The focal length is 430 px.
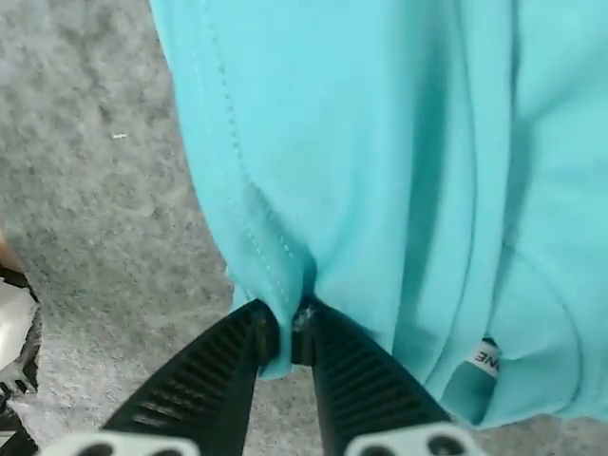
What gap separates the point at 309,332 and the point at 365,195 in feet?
0.131

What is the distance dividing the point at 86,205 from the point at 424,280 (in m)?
0.122

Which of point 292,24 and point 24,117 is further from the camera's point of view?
point 24,117

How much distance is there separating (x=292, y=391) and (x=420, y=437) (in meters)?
0.102

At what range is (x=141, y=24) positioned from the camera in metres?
0.120

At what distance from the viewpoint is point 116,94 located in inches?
5.22

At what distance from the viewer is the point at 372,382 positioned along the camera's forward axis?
9.3cm

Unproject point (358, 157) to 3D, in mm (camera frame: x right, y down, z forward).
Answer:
(12, -18, 106)

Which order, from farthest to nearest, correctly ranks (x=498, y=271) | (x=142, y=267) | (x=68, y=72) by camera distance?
1. (x=142, y=267)
2. (x=68, y=72)
3. (x=498, y=271)

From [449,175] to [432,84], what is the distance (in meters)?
0.022

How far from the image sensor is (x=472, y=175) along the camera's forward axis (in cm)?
10.2

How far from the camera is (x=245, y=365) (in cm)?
10.3

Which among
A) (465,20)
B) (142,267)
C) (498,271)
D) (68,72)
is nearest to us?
(465,20)

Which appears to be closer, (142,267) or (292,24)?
(292,24)

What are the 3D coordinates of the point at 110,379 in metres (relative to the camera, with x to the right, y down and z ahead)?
(-0.095, 0.072, 0.204)

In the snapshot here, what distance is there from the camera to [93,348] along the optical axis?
197mm

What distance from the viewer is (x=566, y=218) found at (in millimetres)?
102

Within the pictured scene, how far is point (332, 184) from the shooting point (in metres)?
0.112

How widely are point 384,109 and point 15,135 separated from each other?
0.134 metres

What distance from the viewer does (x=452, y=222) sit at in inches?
4.21

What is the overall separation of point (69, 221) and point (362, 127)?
123 millimetres

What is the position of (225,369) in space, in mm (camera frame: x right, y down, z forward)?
(-19, 31, 96)

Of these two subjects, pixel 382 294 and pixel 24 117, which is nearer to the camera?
pixel 382 294
